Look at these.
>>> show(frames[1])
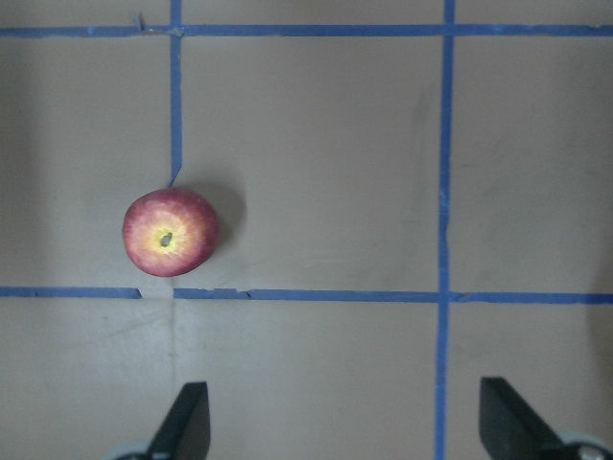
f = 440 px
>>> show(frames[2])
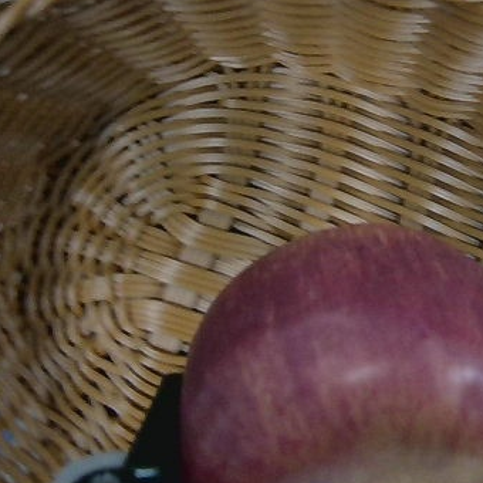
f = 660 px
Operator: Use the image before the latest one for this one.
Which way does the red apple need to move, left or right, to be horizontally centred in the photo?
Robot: right
